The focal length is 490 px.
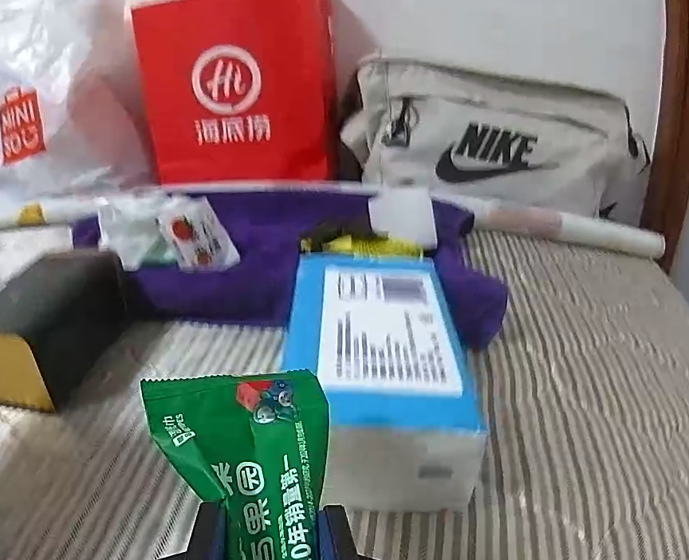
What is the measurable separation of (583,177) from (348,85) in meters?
0.310

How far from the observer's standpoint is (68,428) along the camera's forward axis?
25.2cm

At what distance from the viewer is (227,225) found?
514mm

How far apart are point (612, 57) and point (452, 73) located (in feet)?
0.909

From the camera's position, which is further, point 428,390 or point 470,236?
point 470,236

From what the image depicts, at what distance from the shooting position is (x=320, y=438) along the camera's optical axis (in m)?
0.130

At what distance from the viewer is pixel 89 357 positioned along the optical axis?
300 millimetres

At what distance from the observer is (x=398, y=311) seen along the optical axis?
0.854ft

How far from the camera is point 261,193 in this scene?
0.526m

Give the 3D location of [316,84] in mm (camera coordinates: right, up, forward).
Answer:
(-25, 233, 551)

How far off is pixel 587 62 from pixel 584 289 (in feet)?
1.244

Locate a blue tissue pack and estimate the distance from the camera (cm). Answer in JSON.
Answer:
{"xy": [382, 362], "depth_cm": 21.9}

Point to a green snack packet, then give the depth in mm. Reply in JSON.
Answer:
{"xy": [262, 538], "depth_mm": 104}

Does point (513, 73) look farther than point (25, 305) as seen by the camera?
Yes

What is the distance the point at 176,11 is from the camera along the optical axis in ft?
1.682

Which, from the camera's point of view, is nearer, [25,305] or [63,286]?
[25,305]

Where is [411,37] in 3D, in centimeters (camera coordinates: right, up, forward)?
(9.9, 33.5, 61.1)

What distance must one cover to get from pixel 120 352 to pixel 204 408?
0.227 meters

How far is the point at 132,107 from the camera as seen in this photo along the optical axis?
616mm
